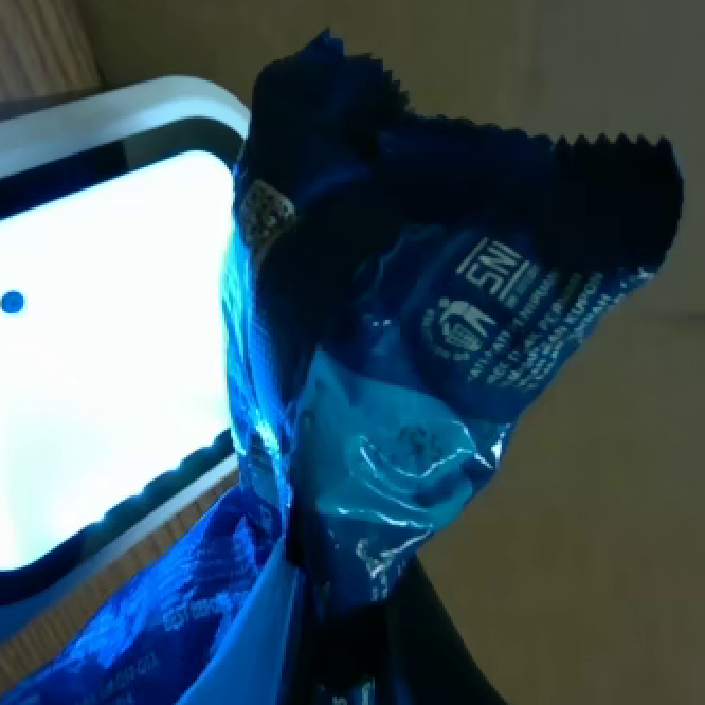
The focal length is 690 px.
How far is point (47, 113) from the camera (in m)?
0.115
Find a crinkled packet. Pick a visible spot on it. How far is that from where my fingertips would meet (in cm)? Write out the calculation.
Where the fingertips would meet: pixel (341, 575), depth ≈ 9.5 cm
Crinkled packet: pixel (445, 242), depth ≈ 7.2 cm
Forward = object depth − fingertip depth = 7.2 − 9.5 = -2.3 cm
Right of the fingertips ≈ 1.1 cm
Down from the fingertips ≈ -4.3 cm
Straight-line distance = √(forward² + right² + down²) = √((-2.3)² + 1.1² + (-4.3)²) = 5.0 cm
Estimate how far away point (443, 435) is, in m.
0.075
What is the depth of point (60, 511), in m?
0.126
